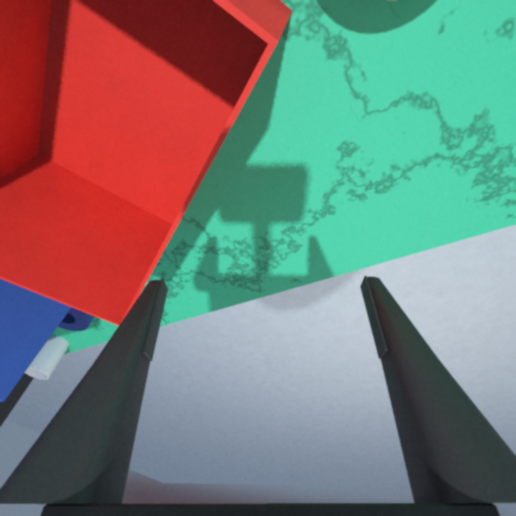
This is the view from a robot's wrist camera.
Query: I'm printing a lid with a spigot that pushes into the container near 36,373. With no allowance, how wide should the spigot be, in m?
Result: about 0.03 m
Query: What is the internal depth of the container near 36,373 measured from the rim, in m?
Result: about 0.05 m
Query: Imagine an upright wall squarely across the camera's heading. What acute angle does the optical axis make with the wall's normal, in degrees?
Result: about 47 deg
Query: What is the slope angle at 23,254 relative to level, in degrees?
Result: about 90 deg
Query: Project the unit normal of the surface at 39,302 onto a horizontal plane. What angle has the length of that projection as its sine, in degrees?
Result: about 90 deg
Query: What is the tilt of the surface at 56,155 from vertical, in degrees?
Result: about 90 deg
